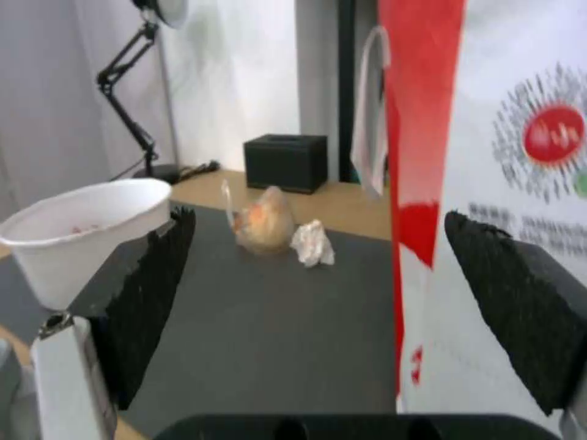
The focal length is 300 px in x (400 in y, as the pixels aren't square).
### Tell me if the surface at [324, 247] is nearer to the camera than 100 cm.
yes

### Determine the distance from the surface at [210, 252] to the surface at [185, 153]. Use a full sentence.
The direct distance between the surface at [210, 252] and the surface at [185, 153] works out to 69.5 cm.

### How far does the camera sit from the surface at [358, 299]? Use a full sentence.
Relative to the camera, the surface at [358, 299] sits at a depth of 39.9 cm.

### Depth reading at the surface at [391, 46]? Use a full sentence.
The distance from the camera to the surface at [391, 46] comes out to 23.1 cm.

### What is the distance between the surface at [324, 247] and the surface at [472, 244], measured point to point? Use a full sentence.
The distance separating the surface at [324, 247] and the surface at [472, 244] is roughly 37.9 cm.

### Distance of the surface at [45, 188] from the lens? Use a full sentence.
The surface at [45, 188] has a depth from the camera of 105.1 cm.

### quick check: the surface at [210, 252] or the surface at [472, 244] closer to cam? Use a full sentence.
Of the surface at [210, 252] and the surface at [472, 244], the shallower in depth is the surface at [472, 244].

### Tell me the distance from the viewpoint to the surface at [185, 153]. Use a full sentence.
Measured from the camera, the surface at [185, 153] is 112.9 cm away.

